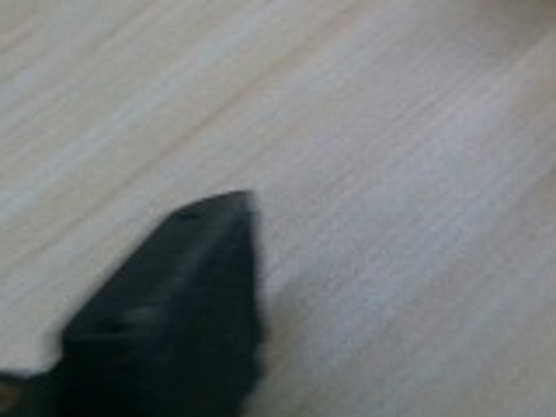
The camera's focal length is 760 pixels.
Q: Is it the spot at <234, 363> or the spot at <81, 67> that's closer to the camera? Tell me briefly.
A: That would be the spot at <234, 363>.
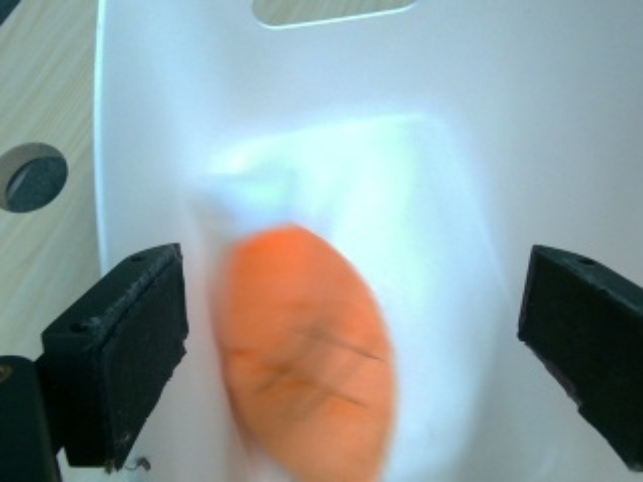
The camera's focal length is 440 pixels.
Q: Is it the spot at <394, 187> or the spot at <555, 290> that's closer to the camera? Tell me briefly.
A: That would be the spot at <555, 290>.
